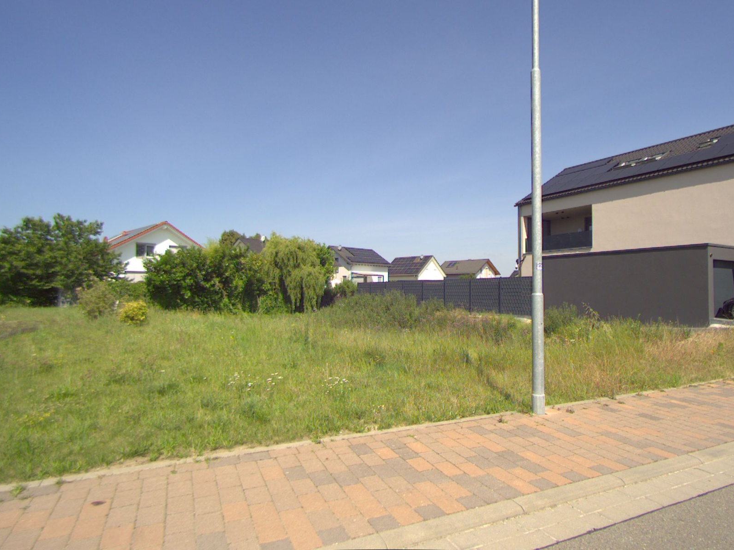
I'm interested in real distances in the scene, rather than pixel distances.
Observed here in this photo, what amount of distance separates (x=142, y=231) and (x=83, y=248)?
14446 mm

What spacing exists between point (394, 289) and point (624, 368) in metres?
25.3

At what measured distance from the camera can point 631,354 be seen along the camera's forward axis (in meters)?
6.99

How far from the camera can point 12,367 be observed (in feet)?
22.6

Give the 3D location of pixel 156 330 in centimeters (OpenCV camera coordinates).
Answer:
(-516, 131, 1145)

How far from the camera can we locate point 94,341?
10.1 meters

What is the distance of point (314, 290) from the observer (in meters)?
39.3

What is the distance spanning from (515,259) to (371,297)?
11.6m

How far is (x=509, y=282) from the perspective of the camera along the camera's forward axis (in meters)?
25.1

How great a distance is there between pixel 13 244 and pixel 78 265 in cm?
384

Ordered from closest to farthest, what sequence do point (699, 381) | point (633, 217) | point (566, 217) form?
1. point (699, 381)
2. point (633, 217)
3. point (566, 217)

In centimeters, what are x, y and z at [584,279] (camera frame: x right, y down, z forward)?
(1033, 23, 2088)

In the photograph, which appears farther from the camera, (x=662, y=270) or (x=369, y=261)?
(x=369, y=261)

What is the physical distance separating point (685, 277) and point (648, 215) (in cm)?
465

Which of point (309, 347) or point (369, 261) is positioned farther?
point (369, 261)

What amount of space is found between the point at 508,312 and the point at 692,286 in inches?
361

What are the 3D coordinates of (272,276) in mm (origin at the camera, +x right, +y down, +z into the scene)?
(-8548, 97, 41581)

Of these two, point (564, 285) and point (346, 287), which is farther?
point (346, 287)

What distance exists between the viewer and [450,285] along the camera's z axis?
29.7m

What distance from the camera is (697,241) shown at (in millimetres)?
16681

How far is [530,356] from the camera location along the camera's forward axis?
503cm

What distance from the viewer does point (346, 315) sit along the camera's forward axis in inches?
1206

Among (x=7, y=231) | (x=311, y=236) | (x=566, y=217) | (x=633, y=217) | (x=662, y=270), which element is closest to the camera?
(x=662, y=270)
